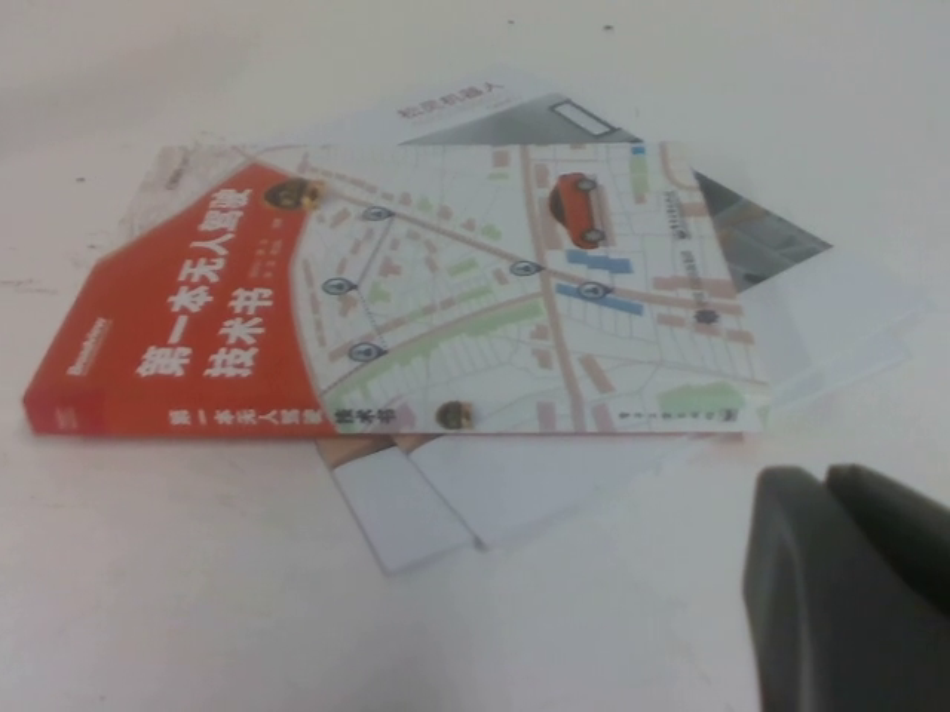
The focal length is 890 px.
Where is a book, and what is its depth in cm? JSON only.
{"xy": [299, 289], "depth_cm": 34.1}
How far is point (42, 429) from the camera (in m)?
0.308
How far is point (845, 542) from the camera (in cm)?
9.2
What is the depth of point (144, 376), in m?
0.306
